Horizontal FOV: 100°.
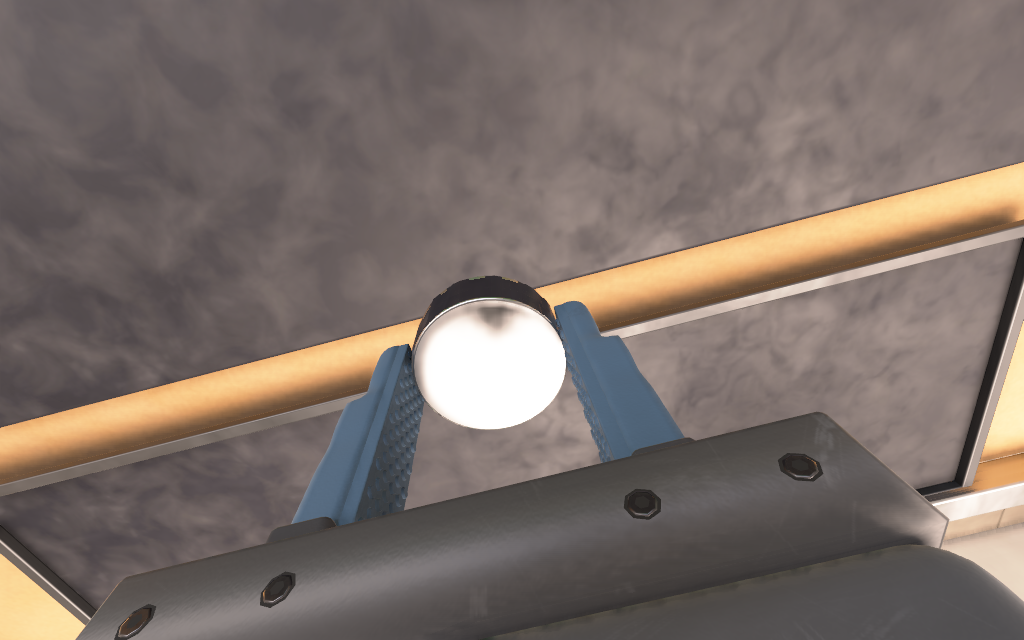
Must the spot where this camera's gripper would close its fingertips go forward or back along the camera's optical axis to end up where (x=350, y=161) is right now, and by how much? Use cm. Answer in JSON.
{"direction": "forward", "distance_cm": 14.4}

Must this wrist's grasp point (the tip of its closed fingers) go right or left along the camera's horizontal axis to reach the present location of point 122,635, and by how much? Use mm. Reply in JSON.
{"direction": "left", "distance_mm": 44}

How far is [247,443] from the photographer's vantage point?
0.38 metres

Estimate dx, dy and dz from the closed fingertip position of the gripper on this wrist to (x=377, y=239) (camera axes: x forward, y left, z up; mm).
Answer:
(168, 92, 70)

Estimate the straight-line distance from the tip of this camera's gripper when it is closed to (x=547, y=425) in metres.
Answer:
0.27

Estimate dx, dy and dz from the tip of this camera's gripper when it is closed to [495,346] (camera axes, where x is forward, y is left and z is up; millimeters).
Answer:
(-13, -3, 1)

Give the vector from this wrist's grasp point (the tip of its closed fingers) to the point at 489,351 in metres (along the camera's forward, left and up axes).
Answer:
(-0.013, -0.001, 0.000)

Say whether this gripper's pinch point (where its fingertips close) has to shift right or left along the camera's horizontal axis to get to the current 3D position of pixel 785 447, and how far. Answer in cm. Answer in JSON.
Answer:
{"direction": "right", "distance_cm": 4.6}

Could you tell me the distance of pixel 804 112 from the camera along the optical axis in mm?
305

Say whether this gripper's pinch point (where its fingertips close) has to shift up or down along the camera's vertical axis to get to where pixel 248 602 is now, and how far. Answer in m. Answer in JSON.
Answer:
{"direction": "down", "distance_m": 0.028}

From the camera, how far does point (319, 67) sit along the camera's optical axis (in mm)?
271

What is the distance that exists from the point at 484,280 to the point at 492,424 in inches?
2.02

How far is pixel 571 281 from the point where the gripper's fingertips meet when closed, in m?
0.22

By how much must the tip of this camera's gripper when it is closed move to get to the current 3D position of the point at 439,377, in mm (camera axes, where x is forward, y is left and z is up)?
(-10, 16, -9)

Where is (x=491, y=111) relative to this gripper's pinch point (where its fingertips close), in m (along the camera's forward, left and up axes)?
(0.137, 0.005, 0.151)

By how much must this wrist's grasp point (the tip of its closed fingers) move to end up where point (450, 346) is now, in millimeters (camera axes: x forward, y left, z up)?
(-15, 11, 1)

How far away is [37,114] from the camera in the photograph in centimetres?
27.0

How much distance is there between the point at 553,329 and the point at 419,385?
0.05 meters

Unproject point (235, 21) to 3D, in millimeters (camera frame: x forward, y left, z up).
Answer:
(258, 167, 180)

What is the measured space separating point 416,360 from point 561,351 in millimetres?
48
